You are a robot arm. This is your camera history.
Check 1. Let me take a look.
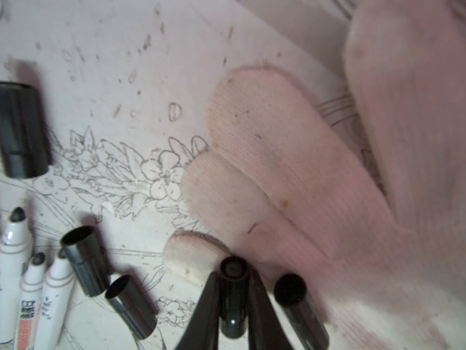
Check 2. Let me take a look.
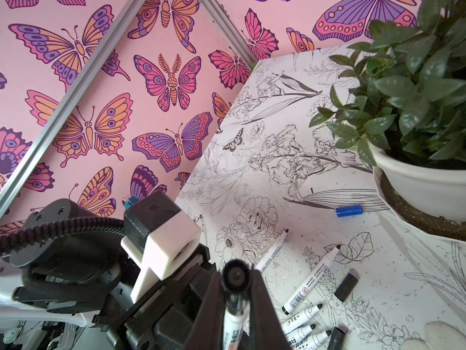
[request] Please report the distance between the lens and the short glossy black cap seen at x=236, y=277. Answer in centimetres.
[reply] The short glossy black cap seen at x=236, y=277 lies at roughly 8.6 centimetres from the camera.
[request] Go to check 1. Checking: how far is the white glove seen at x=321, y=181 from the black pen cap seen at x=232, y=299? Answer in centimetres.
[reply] The Euclidean distance from the white glove seen at x=321, y=181 to the black pen cap seen at x=232, y=299 measures 5.8 centimetres.
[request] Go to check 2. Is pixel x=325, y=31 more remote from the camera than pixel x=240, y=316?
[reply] yep
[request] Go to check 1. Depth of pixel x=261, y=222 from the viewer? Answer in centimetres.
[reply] From the look of it, pixel x=261, y=222 is 8.1 centimetres from the camera.
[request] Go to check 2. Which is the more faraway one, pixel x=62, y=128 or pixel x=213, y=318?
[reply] From the camera's viewpoint, the farther of pixel x=62, y=128 and pixel x=213, y=318 is pixel x=62, y=128.
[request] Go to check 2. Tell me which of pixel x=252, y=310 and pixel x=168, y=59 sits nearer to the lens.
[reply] Of pixel x=252, y=310 and pixel x=168, y=59, the lower depth value goes to pixel x=252, y=310.
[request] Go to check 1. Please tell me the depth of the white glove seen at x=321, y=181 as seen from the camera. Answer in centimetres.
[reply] The camera sees the white glove seen at x=321, y=181 at a depth of 7.0 centimetres.
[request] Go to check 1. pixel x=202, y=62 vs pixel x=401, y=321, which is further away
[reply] Comparing pixel x=401, y=321 and pixel x=202, y=62, the more distant object is pixel x=401, y=321.
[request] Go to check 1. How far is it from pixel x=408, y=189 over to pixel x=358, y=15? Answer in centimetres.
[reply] The actual distance between pixel x=408, y=189 and pixel x=358, y=15 is close to 5.3 centimetres.
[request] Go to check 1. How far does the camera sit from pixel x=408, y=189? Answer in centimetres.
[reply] From the look of it, pixel x=408, y=189 is 6.6 centimetres from the camera.
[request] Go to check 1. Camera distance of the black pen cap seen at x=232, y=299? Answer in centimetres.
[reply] Measured from the camera, the black pen cap seen at x=232, y=299 is 8.4 centimetres away.
